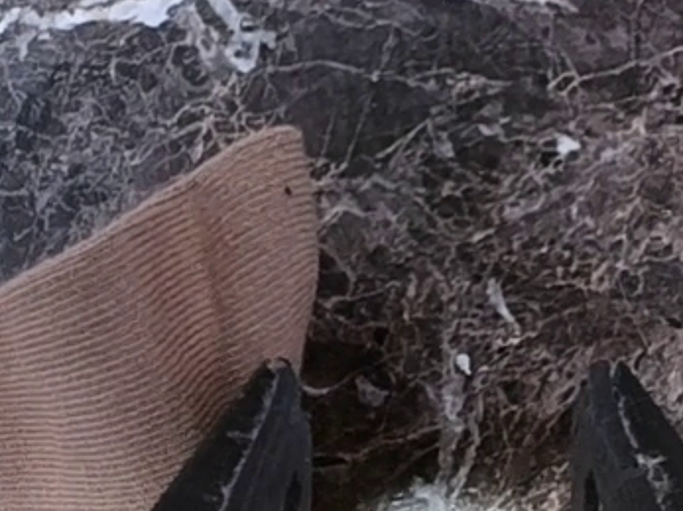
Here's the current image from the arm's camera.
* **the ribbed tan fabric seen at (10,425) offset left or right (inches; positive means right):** -2.7
